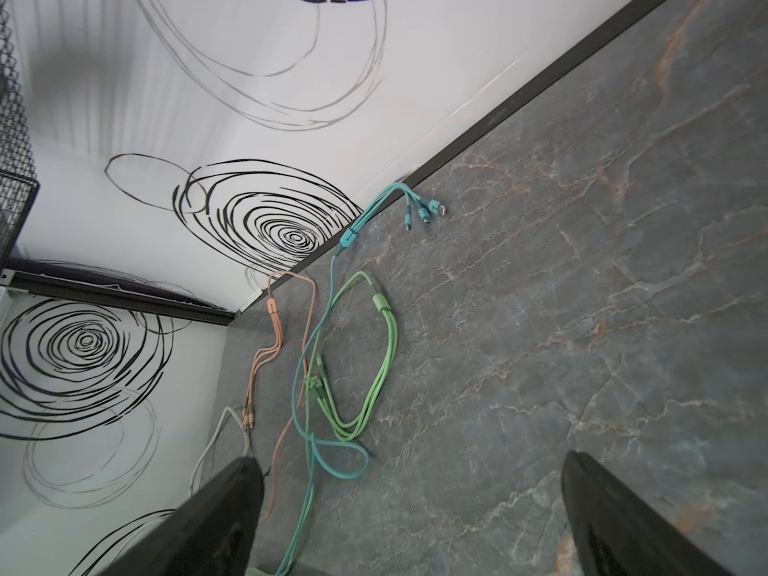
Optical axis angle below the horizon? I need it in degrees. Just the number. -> 36
